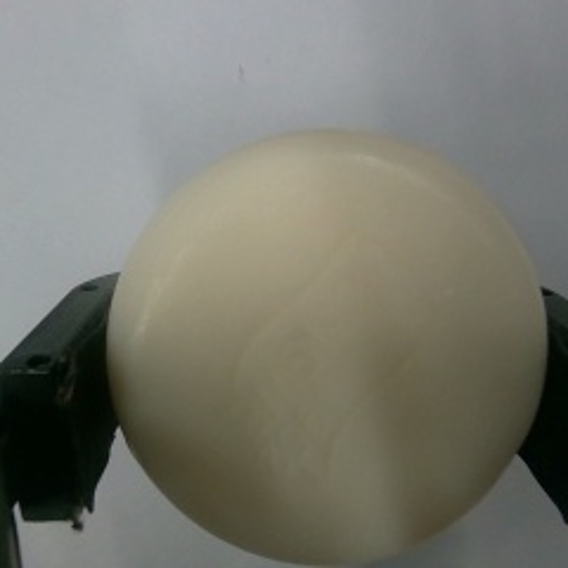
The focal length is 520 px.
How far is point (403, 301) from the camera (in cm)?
6.7
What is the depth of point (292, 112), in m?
0.125
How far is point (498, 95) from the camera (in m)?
0.122
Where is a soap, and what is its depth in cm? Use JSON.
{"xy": [327, 349], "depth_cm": 6.7}
